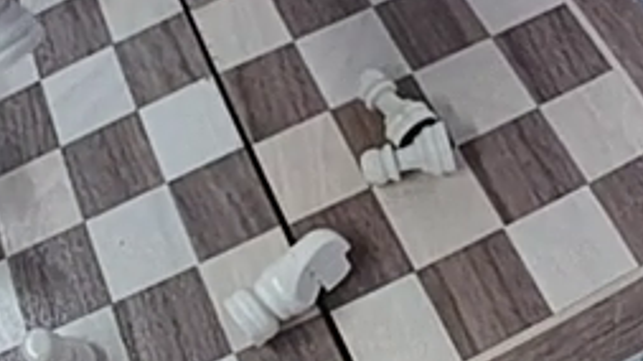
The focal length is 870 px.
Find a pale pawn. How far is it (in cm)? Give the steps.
Pixel: (313, 268)
Edge pixels: (240, 326), (347, 241)
Span in pixels = sqrt((347 - 240)**2 + (326 - 241)**2) = 137 px
Actual span ~ 3.9 cm
Distance from the camera = focal length * actual span / span in pixels = 870 * 3.9 / 137 = 24.8 cm
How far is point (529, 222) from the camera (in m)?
0.250
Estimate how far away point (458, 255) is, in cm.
24.8
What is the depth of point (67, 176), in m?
0.282
